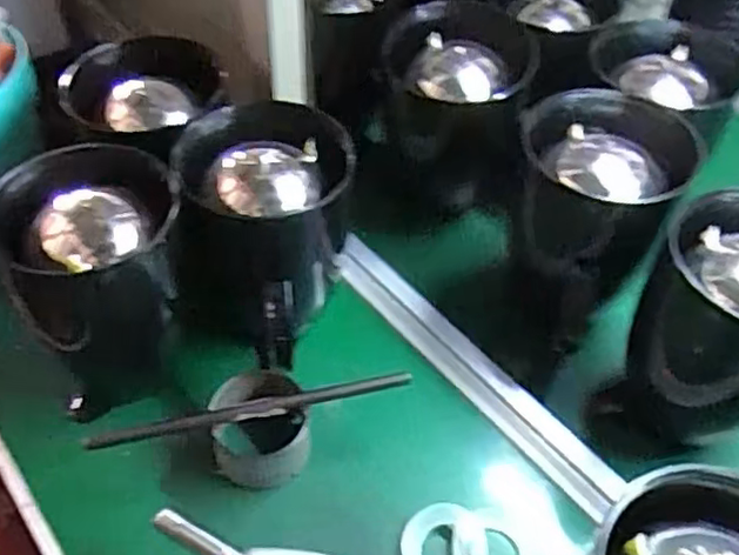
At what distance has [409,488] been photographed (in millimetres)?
597

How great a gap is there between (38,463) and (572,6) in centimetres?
65.5

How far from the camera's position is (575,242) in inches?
23.81

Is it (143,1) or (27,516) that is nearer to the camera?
(27,516)

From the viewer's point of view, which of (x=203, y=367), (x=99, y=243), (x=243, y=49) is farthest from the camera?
(x=243, y=49)

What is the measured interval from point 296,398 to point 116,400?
0.164 m

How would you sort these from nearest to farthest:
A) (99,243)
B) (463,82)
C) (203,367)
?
(99,243) → (203,367) → (463,82)

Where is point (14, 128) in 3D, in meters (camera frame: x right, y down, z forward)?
(-0.336, -0.141, 0.690)

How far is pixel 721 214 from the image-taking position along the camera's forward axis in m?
0.529

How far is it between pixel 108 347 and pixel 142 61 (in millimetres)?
249

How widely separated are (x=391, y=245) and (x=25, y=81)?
1.274ft

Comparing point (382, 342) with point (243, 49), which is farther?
point (243, 49)

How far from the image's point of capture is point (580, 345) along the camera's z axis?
61.4cm

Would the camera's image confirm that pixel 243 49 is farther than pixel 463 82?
Yes

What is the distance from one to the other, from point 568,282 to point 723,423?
0.153 metres

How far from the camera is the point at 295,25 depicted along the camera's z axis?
2.756ft

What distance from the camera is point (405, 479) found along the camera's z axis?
602 millimetres

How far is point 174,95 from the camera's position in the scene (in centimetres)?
62.3

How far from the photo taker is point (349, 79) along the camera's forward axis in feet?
2.585

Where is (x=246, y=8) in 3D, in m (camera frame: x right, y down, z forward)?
(-0.138, -0.299, 0.825)

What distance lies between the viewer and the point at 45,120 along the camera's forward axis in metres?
0.728

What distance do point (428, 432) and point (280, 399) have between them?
14.5 cm

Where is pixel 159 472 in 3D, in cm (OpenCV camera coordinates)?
(-17.1, 15.8, 59.7)
